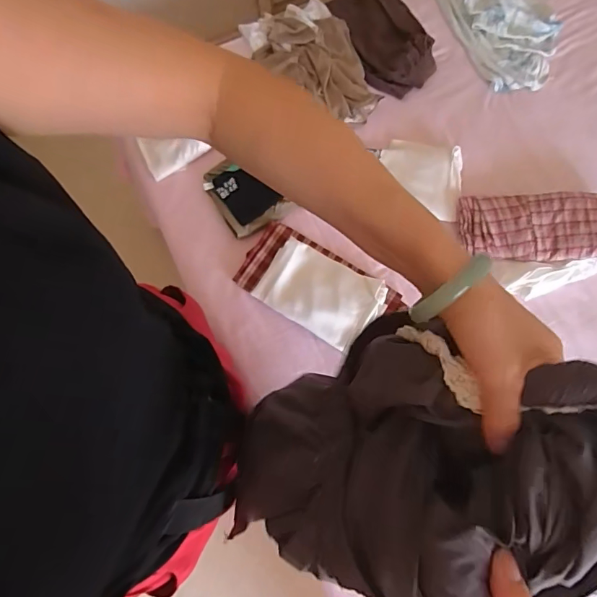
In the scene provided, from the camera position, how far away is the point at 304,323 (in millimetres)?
900

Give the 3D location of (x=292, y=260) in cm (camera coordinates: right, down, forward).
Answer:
(-1.1, -8.0, 93.2)

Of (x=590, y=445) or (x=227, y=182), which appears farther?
(x=227, y=182)

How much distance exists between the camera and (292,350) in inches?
36.08

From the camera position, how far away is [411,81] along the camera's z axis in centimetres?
105.4

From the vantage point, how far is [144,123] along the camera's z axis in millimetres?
280

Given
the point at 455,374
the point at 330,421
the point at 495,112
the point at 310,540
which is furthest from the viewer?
the point at 495,112

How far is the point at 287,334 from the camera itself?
92.2cm

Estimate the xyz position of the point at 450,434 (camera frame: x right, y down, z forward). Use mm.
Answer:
(100, 90, 284)

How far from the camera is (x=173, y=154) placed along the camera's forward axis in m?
0.987

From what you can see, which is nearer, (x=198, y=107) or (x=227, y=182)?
(x=198, y=107)

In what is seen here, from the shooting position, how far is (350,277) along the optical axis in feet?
2.995

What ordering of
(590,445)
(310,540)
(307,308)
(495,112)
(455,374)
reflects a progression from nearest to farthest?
(590,445) → (455,374) → (310,540) → (307,308) → (495,112)

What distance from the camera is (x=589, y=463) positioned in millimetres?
232

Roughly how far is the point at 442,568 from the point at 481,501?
0.051m

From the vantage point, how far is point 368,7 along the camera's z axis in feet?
3.613

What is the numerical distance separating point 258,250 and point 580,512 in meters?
0.794

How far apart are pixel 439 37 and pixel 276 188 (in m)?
1.047

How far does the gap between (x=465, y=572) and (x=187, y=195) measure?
0.920 m

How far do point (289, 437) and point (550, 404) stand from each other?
22.6cm

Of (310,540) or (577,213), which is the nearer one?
(310,540)

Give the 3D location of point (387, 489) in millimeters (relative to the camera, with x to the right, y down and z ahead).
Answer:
(60, 129, 295)

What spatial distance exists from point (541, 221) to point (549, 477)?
0.829 meters
